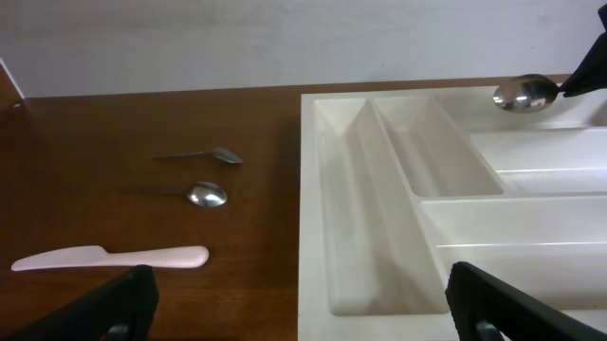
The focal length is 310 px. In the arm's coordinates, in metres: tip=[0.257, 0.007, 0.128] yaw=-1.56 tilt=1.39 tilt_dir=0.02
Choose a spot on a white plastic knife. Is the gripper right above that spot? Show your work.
White plastic knife: pixel (81, 256)
Going straight down, the gripper lands: below the picture
Offset right in the picture ≈ -0.211 m
Offset up in the picture ≈ 0.119 m
Picture right, in the arm's axes = (cos(yaw), sin(yaw)) = (cos(-1.56), sin(-1.56)) = (0.011, -1.000)
Picture up, in the arm's axes = (-sin(yaw), cos(yaw)) = (1.000, 0.011)
Move = offset right * picture right + offset up * picture up = -0.211 * (0.011, -1.000) + 0.119 * (1.000, 0.011) = (0.117, 0.212) m
Goal = tip + move = (0.257, 0.007) + (0.117, 0.212) = (0.374, 0.219) m
Length of the move = sqrt(0.117^2 + 0.212^2) = 0.242 m
Lined up (within 0.02 m)? 0.242 >= 0.02, so no
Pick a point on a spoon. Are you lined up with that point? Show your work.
Spoon: pixel (205, 194)
Going straight down, the gripper lands: below the picture
Offset right in the picture ≈ -0.111 m
Offset up in the picture ≈ 0.190 m
Picture right, in the arm's axes = (cos(yaw), sin(yaw)) = (cos(-1.56), sin(-1.56)) = (0.011, -1.000)
Picture up, in the arm's axes = (-sin(yaw), cos(yaw)) = (1.000, 0.011)
Move = offset right * picture right + offset up * picture up = -0.111 * (0.011, -1.000) + 0.190 * (1.000, 0.011) = (0.189, 0.113) m
Goal = tip + move = (0.257, 0.007) + (0.189, 0.113) = (0.446, 0.120) m
Length of the move = sqrt(0.189^2 + 0.113^2) = 0.220 m
Lined up (within 0.02 m)? 0.220 >= 0.02, so no
